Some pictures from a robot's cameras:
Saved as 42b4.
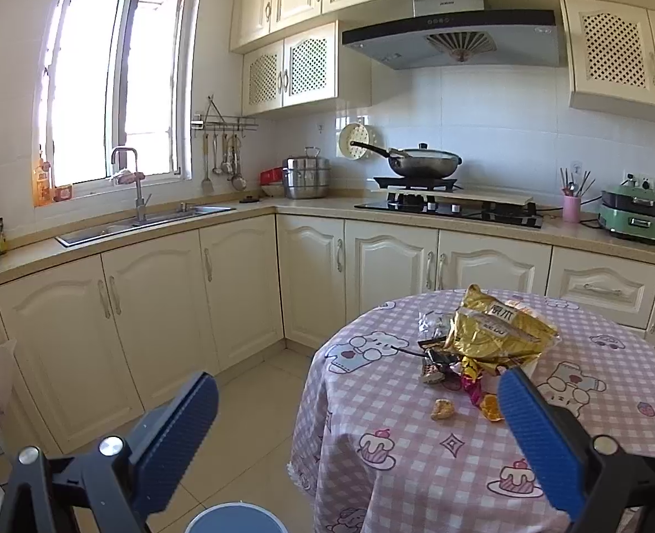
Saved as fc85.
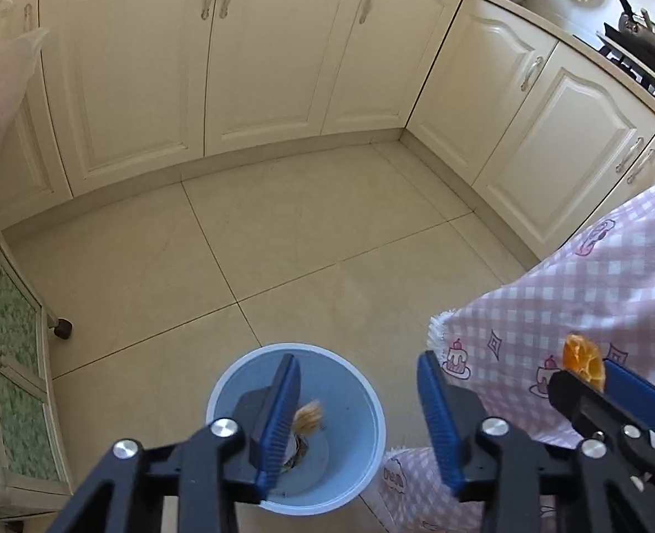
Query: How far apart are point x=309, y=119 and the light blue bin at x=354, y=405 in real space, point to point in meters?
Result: approx 0.93 m
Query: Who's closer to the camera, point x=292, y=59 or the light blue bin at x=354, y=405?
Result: The light blue bin at x=354, y=405 is closer.
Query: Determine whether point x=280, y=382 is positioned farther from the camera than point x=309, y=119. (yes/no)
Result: No
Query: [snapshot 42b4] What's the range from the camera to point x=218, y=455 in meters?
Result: Depth: 1.09 m.
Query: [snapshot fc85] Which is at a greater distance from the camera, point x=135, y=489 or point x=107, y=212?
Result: The farther one is point x=107, y=212.
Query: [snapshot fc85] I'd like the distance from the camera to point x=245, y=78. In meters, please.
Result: 0.83 m from the camera.
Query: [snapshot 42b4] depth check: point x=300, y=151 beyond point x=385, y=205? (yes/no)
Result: Yes
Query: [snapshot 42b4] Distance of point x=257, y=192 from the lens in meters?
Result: 2.20 m, roughly.
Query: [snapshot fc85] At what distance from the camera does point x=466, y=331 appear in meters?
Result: Roughly 0.40 m from the viewpoint.
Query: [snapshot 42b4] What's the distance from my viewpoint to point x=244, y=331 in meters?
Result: Somewhere near 1.58 m.
